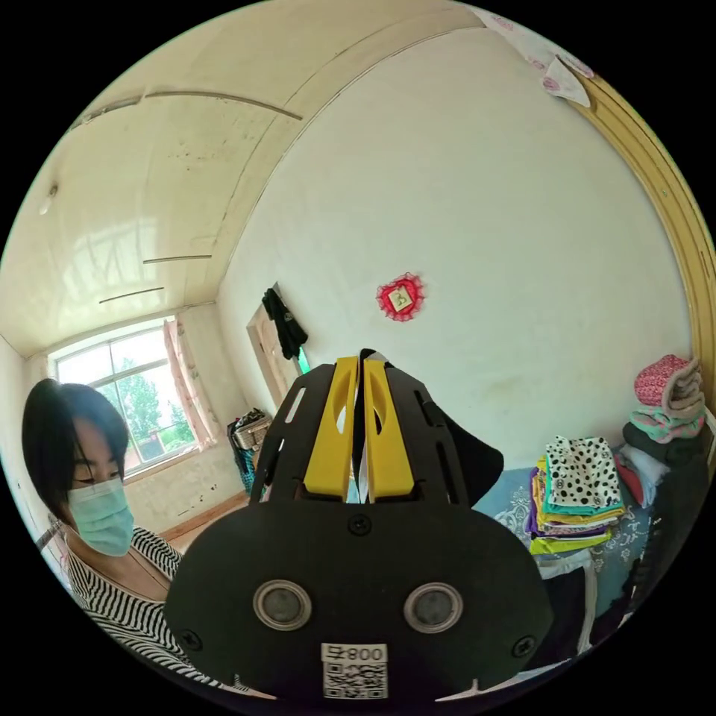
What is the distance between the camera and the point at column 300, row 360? 159 cm.
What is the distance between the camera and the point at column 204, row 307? 269 cm.
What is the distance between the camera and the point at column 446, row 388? 93 cm.
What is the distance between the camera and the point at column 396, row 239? 86 cm.
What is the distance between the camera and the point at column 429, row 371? 96 cm.
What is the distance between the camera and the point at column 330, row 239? 109 cm.
